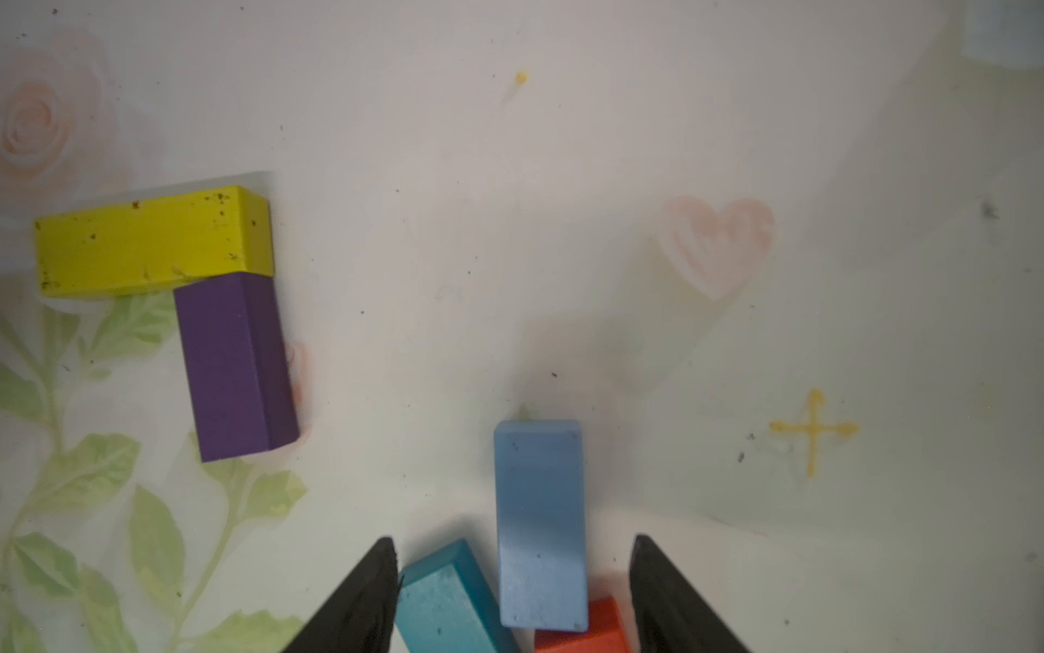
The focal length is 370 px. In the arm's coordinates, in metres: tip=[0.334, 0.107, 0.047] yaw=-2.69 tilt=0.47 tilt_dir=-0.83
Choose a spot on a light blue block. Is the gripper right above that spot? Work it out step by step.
Light blue block: pixel (538, 450)
Where the gripper would land: (525, 503)
Offset right in the image ≈ 0.004 m
Offset up in the image ≈ 0.017 m
Image right, in the arm's axes = (cos(yaw), sin(yaw)) = (cos(-2.69), sin(-2.69)) = (-0.900, -0.436)
Image up, in the arm's axes = (-sin(yaw), cos(yaw)) = (0.436, -0.900)
Move = offset right * image right + offset up * image up = 0.004 * (-0.900, -0.436) + 0.017 * (0.436, -0.900) = (0.004, -0.017) m
Goal = tip + move = (0.334, 0.107) + (0.004, -0.017) = (0.338, 0.090) m
Distance to move = sqrt(0.004^2 + (-0.017)^2) = 0.017 m
Lined up (within 0.02 m)? 0.017 < 0.02, so yes
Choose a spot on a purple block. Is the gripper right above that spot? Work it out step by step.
Purple block: pixel (241, 390)
Where the gripper would land: (525, 503)
Offset right in the image ≈ -0.103 m
Offset up in the image ≈ 0.033 m
Image right, in the arm's axes = (cos(yaw), sin(yaw)) = (cos(-2.69), sin(-2.69)) = (-0.900, -0.436)
Image up, in the arm's axes = (-sin(yaw), cos(yaw)) = (0.436, -0.900)
Move = offset right * image right + offset up * image up = -0.103 * (-0.900, -0.436) + 0.033 * (0.436, -0.900) = (0.107, 0.015) m
Goal = tip + move = (0.334, 0.107) + (0.107, 0.015) = (0.441, 0.122) m
Distance to move = sqrt(0.107^2 + 0.015^2) = 0.108 m
Lined up (within 0.02 m)? 0.108 >= 0.02, so no
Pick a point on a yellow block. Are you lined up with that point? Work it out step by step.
Yellow block: pixel (143, 246)
Where the gripper would land: (525, 503)
Offset right in the image ≈ -0.143 m
Offset up in the image ≈ 0.081 m
Image right, in the arm's axes = (cos(yaw), sin(yaw)) = (cos(-2.69), sin(-2.69)) = (-0.900, -0.436)
Image up, in the arm's axes = (-sin(yaw), cos(yaw)) = (0.436, -0.900)
Move = offset right * image right + offset up * image up = -0.143 * (-0.900, -0.436) + 0.081 * (0.436, -0.900) = (0.164, -0.011) m
Goal = tip + move = (0.334, 0.107) + (0.164, -0.011) = (0.498, 0.096) m
Distance to move = sqrt(0.164^2 + (-0.011)^2) = 0.164 m
Lined up (within 0.02 m)? 0.164 >= 0.02, so no
